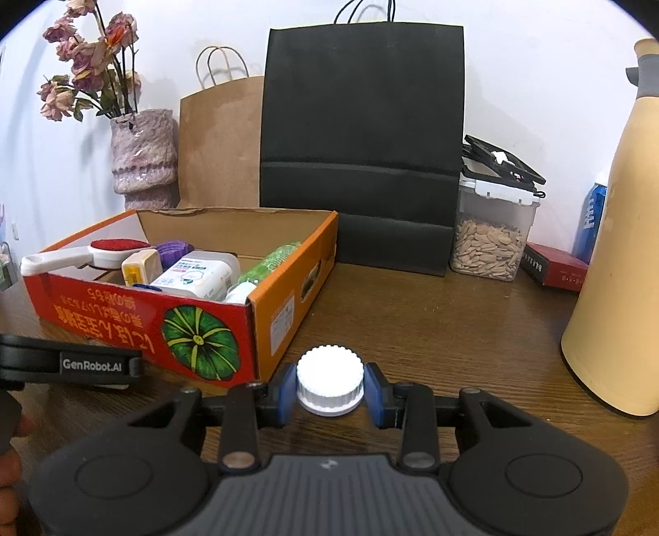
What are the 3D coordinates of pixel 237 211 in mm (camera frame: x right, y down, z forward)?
(-119, -110, 367)

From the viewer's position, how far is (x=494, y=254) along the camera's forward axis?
1.136 ft

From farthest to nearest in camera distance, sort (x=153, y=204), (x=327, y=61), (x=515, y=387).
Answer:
1. (x=153, y=204)
2. (x=327, y=61)
3. (x=515, y=387)

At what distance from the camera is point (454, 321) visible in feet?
0.894

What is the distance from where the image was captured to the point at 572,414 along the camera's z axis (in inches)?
6.38

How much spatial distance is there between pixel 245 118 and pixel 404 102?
23.4 centimetres

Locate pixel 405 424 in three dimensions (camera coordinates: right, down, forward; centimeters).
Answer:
(1.9, 3.3, 7.3)

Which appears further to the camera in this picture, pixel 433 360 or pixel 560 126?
pixel 560 126

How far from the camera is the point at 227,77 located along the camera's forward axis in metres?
0.413

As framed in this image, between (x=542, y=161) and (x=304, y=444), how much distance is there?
1.607ft

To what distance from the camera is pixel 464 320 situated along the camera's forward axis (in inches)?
10.82

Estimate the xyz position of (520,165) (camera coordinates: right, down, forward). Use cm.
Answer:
(25.2, -17.6, 32.3)

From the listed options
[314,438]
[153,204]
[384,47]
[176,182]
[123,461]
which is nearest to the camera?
[123,461]

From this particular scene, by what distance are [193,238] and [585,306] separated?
0.470m

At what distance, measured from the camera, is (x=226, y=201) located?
1.418ft

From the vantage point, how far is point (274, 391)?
0.332ft

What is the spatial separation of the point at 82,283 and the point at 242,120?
332 millimetres

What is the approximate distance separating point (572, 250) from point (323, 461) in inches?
21.62

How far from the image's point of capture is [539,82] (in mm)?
293

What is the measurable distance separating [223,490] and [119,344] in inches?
8.47

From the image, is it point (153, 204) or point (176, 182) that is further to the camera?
point (176, 182)

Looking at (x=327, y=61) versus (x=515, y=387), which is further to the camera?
(x=327, y=61)

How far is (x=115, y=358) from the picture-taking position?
0.407 feet
